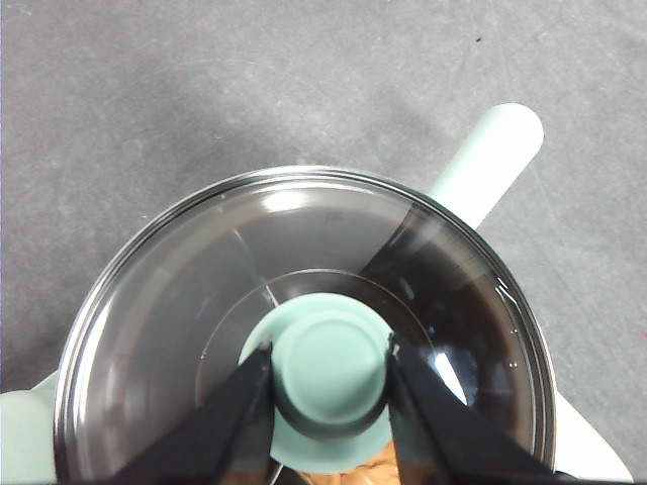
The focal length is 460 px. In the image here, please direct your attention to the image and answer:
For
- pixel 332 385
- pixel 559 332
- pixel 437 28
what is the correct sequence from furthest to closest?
pixel 437 28 → pixel 559 332 → pixel 332 385

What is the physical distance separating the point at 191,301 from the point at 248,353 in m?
0.051

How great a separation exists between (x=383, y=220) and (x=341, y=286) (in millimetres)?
32

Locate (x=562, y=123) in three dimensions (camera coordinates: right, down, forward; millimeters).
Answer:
(181, -93, 361)

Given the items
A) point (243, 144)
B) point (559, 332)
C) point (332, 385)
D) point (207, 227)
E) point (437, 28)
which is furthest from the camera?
point (437, 28)

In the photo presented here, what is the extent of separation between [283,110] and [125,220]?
14.0 cm

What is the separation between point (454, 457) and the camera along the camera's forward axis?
0.072 m

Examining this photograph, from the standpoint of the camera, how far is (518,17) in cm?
39.4

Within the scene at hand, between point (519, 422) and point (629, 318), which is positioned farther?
point (629, 318)

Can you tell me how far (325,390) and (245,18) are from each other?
1.161 feet

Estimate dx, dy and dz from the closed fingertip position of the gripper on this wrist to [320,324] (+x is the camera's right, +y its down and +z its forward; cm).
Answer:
(-0.3, -1.0, -1.1)

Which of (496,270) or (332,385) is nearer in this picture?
(332,385)

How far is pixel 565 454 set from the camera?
0.738ft

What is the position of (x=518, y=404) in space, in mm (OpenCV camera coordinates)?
(64, 56, 159)

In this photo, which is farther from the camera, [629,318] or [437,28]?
[437,28]

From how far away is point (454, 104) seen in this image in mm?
362

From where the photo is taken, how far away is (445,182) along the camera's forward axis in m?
0.211

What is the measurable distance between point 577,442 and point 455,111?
0.793 feet

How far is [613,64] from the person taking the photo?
38.2cm

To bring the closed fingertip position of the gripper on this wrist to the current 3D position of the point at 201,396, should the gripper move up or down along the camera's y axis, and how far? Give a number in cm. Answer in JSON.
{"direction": "down", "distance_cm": 2.9}

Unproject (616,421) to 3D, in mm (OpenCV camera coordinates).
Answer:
(179, 113, 289)

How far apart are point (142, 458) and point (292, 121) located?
11.95 inches

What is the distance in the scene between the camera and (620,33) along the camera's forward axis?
1.292 feet

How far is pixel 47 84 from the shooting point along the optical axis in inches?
13.73

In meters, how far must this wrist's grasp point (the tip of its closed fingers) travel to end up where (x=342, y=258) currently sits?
0.062

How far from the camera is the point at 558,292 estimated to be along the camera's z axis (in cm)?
31.6

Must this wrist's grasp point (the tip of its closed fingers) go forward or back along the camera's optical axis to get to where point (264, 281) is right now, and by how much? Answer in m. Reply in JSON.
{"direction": "forward", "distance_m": 0.057}
